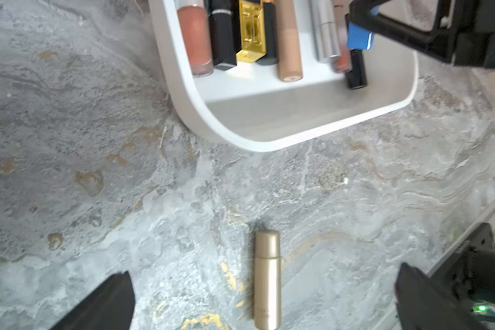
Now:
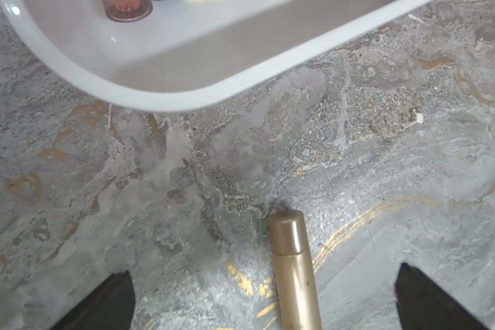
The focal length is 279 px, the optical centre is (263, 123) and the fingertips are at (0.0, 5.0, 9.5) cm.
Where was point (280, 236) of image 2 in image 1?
[264, 244]
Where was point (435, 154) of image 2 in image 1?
[351, 206]
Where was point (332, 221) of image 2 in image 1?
[291, 242]
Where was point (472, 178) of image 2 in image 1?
[369, 225]
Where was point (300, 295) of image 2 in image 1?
[271, 288]
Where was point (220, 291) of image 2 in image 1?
[214, 284]
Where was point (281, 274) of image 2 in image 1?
[261, 273]
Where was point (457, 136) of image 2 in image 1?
[364, 196]
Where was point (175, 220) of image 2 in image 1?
[193, 225]
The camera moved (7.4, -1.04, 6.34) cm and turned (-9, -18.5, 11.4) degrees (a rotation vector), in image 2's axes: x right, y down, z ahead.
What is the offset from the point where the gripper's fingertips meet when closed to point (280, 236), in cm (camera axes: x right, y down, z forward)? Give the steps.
Match in image 1: (264, 244)
Lens distortion: small
Corrected for the turn = (264, 244) rotated by (9, 18.5, -11.4) degrees = (375, 189)
Disparity in x = 375 - 280 = 95 px
Pixels from centre = 375 - 263 = 112 px
Depth = (focal length * move right - pixels from centre * move ahead) / disparity = (279 * 7.4 - 112 * 6.34) / 95 = (2064.6 - 710.08) / 95 = 1354.52 / 95 = 14.3 cm
Right of the camera ~ 0.9 cm
Down from the camera ~ 5.4 cm
From the fingertips = (right, down, depth) - fingertips = (0.9, 5.4, 14.3) - (0.0, 5.0, 9.5) = (0.9, 0.4, 4.8) cm
Would the fingertips close on that exact spot? no
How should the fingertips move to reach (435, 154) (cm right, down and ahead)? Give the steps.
Match in image 1: (351, 206)
Lens distortion: small
Corrected for the turn = (351, 206) rotated by (9, 18.5, -11.4) degrees = (474, 139)
Disparity in x = 474 - 435 = 39 px
Pixels from centre = 474 - 263 = 211 px
Depth = (focal length * move right - pixels from centre * move ahead) / disparity = (279 * 7.4 - 211 * 6.34) / 39 = (2064.6 - 1337.74) / 39 = 726.86 / 39 = 18.6 cm
Right of the camera ~ 11.5 cm
Down from the camera ~ 1.9 cm
From the fingertips = (right, down, depth) - fingertips = (11.5, 1.9, 18.6) - (0.0, 5.0, 9.5) = (11.5, -3.1, 9.1) cm
Would the fingertips close on that exact spot? no
